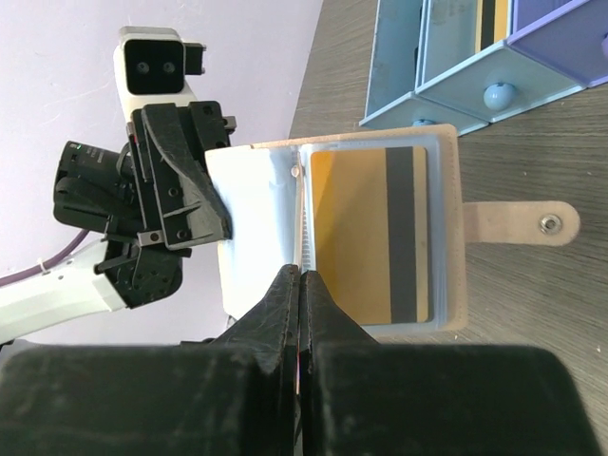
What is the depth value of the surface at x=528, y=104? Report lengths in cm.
I'd say 28.4 centimetres.
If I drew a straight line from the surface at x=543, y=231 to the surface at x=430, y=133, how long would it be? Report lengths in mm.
Just about 60 millimetres.
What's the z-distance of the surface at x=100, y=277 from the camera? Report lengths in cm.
It's about 38.1 centimetres away.
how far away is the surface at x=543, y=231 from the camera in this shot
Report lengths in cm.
Its depth is about 16.3 centimetres.
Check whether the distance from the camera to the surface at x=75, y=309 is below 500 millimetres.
Yep.
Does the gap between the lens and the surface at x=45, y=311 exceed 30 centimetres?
Yep.
